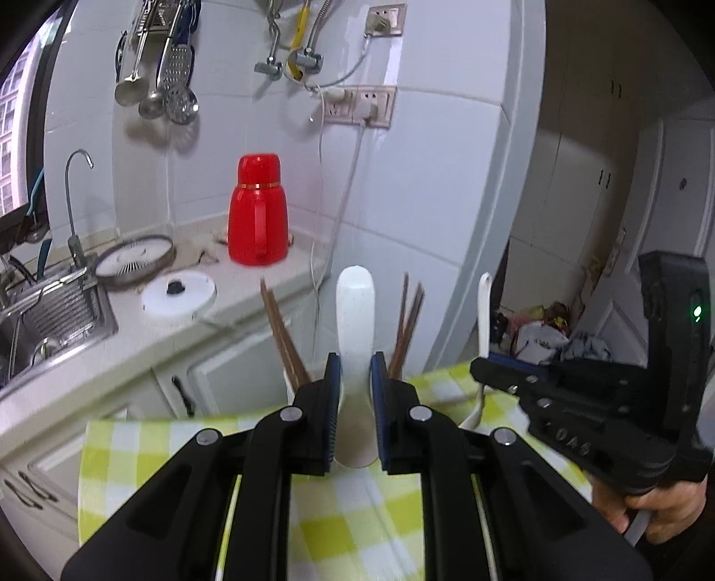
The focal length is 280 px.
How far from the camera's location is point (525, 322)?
1.62 metres

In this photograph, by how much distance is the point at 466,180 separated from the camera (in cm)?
40.9

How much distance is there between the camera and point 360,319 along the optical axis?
0.12 metres

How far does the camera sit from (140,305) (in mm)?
372

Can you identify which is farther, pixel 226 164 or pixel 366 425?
pixel 226 164

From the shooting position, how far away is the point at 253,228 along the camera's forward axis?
0.50 meters

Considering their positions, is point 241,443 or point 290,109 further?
point 290,109

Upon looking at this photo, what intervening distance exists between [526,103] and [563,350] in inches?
48.43

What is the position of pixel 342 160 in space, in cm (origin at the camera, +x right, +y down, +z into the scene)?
(-2.9, -28.2, 53.3)

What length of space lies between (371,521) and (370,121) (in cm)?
65.2

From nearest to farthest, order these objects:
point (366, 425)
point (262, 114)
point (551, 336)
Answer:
point (366, 425) < point (262, 114) < point (551, 336)

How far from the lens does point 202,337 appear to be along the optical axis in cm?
41.1

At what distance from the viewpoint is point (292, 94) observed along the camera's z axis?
535mm

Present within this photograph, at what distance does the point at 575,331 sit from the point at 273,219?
5.606ft

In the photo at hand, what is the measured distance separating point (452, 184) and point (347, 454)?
1.444ft

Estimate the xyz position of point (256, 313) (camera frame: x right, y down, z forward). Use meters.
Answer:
(-0.200, 0.038, 0.529)

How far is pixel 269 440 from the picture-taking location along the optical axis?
67 millimetres

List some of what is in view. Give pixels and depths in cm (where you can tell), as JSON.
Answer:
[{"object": "white lid", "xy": [179, 297], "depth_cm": 40.4}, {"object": "white ceramic spoon", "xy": [355, 313], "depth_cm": 11.7}, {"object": "red thermos", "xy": [257, 215], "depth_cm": 48.6}, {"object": "steel sink", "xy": [54, 313]}, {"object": "yellow-checked table", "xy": [134, 452]}]
